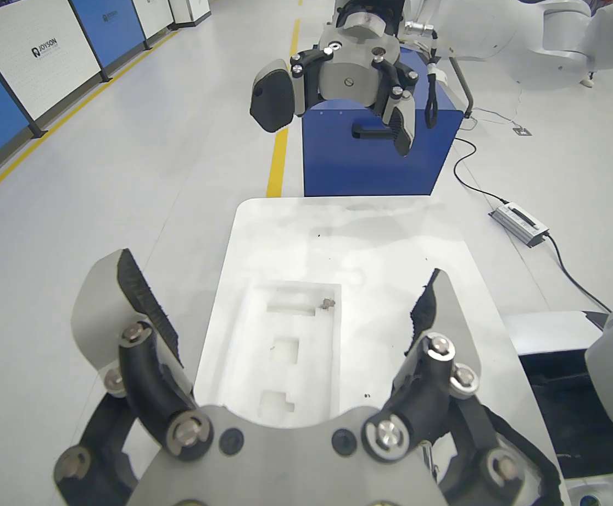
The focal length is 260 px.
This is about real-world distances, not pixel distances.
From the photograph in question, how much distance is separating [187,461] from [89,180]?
247.8 centimetres

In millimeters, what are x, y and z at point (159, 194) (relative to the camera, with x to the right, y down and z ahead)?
(-996, -394, 1719)

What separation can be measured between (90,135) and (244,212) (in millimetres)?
2620

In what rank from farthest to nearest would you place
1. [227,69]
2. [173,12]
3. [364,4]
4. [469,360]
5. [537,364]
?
[173,12] → [227,69] → [537,364] → [364,4] → [469,360]

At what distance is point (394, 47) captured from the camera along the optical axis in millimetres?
231

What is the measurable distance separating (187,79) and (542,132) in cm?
371.2

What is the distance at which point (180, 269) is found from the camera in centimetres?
134.7

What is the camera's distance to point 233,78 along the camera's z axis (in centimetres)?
298.1

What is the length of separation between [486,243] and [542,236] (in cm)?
33.2

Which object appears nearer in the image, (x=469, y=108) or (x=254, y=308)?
(x=254, y=308)

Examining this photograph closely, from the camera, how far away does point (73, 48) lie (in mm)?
2673

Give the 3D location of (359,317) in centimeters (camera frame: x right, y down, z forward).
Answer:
(10.8, 13.2, 54.3)

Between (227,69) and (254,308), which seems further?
(227,69)

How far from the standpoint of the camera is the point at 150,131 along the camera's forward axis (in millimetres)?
2282

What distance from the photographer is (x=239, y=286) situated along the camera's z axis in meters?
0.566

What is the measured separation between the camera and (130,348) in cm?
7.1

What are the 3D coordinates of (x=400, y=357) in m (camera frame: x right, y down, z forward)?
(0.174, 0.194, 0.490)

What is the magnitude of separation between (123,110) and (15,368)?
8.705 feet

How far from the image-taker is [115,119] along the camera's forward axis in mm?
2479

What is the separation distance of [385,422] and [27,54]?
3953mm

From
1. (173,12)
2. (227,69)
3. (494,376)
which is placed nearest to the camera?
(494,376)

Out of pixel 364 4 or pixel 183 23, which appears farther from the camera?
pixel 183 23

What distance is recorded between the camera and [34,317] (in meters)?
1.154
